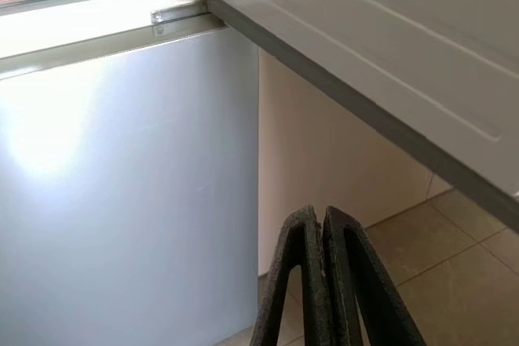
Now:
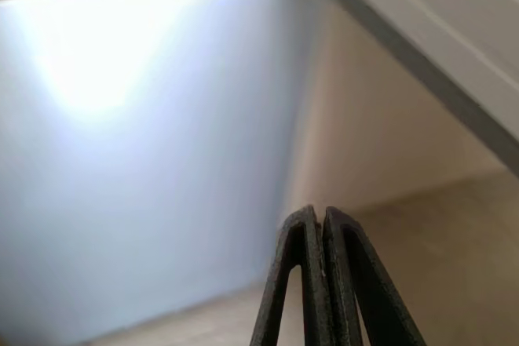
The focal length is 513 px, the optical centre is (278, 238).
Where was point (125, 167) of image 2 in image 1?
[92, 233]
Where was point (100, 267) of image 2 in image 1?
[81, 337]
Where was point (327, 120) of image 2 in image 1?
[283, 160]
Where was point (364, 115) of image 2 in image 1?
[318, 151]
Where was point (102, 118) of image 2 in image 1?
[62, 188]
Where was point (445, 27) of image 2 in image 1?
[362, 56]
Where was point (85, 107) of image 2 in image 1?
[44, 181]
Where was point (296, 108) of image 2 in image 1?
[249, 153]
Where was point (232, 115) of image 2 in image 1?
[188, 168]
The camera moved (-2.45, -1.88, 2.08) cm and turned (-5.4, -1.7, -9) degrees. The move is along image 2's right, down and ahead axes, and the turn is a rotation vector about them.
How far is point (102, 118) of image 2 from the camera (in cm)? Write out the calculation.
Same point in image 1: (62, 188)
Lens distortion: small
With the camera's turn undone = (62, 188) rotated by (5.4, 1.7, 9) degrees = (90, 107)
Disparity in x = 90 - 102 = -12 px
Pixels from centre = 90 - 278 = -188 px
Depth = (focal length * move right - pixels from centre * move ahead) / disparity = (513 * (-2.45) - (-188) * 2.08) / (-12) = (-1256.85 - (-391.04)) / (-12) = -865.81 / (-12) = 72.2 cm
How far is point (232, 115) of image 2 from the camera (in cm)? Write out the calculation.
Same point in image 1: (188, 168)
Lens distortion: small
With the camera's turn undone = (188, 168) rotated by (5.4, 1.7, 9) degrees = (218, 106)
Disparity in x = 218 - 232 = -14 px
Pixels from centre = 218 - 278 = -60 px
Depth = (focal length * move right - pixels from centre * move ahead) / disparity = (513 * (-2.45) - (-60) * 2.08) / (-14) = (-1256.85 - (-124.8)) / (-14) = -1132.05 / (-14) = 80.9 cm
